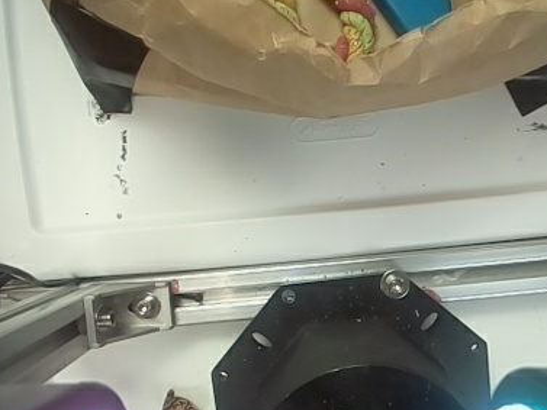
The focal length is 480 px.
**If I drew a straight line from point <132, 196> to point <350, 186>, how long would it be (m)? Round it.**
Around 0.13m, point to point.

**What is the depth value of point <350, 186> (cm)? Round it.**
Estimated at 28cm.

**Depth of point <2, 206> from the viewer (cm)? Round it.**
It's about 29cm away.

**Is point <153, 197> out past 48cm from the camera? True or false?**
false

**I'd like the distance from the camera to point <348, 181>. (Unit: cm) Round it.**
Maybe 28cm.

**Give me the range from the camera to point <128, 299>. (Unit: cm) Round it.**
Estimated at 28cm.

